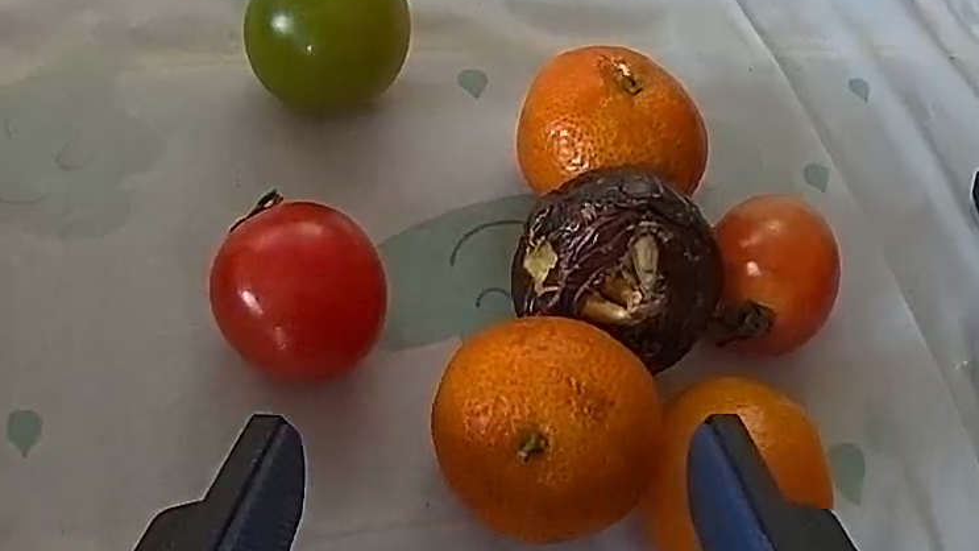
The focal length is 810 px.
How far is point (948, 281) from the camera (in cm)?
19.6
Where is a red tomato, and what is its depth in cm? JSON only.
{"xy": [295, 276], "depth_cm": 13.0}
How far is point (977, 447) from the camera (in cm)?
17.0
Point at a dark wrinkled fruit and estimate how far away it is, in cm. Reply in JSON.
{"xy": [618, 252], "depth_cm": 14.1}
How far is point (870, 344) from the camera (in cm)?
17.9
